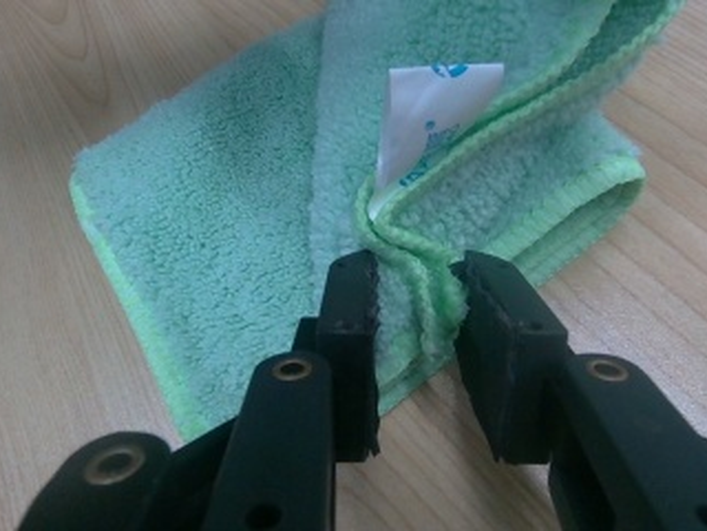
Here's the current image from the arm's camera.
The white tag near x=429, y=118 has a depth from the camera of 9 cm.
From the viewpoint of this photo, the spot at x=193, y=149 is 15 cm away.
Measured from the camera, the spot at x=504, y=286 is 8 cm away.
Seen from the camera, the spot at x=20, y=198 lies at a depth of 18 cm.
Measured from the camera, the closer of the spot at x=32, y=220 and the spot at x=637, y=85 is the spot at x=637, y=85.
From the white tag near x=429, y=118 to the spot at x=248, y=257 it is 6 cm.
The spot at x=248, y=257 sits 12 cm from the camera.
